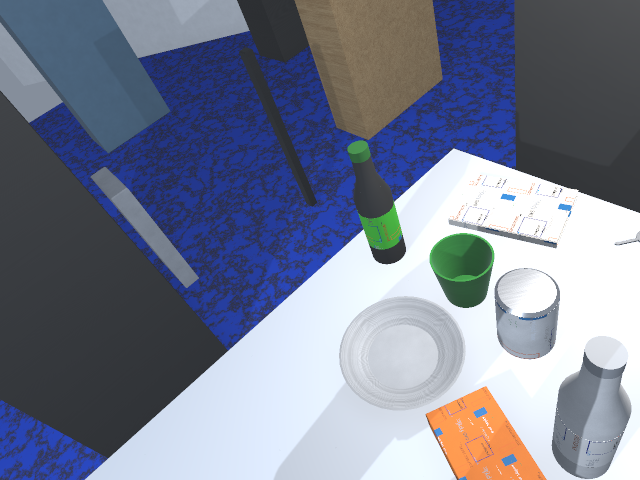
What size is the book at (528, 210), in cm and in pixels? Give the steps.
Real size: about 17.2 cm
Edges: (462, 196), (567, 219)
Apparent size = sqrt((567 - 462)^2 + (219 - 196)^2) = 107 px
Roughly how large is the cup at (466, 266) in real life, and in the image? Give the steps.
Real size: about 10.5 cm
Edges: (451, 235), (483, 300)
Apparent size = sqrt((483 - 451)^2 + (300 - 235)^2) = 72 px
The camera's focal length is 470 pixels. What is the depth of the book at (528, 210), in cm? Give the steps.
Depth = focal length * real size / apparent size = 470 * 17.2 / 107 = 75.6 cm
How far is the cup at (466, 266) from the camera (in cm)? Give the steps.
Depth = focal length * real size / apparent size = 470 * 10.5 / 72 = 68.5 cm
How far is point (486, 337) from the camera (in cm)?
66.2
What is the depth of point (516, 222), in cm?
76.3
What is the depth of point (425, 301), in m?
0.70
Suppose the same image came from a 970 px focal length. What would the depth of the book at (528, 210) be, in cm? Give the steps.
Depth = focal length * real size / apparent size = 970 * 17.2 / 107 = 155.9 cm
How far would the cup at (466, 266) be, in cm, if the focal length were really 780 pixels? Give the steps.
Depth = focal length * real size / apparent size = 780 * 10.5 / 72 = 113.8 cm
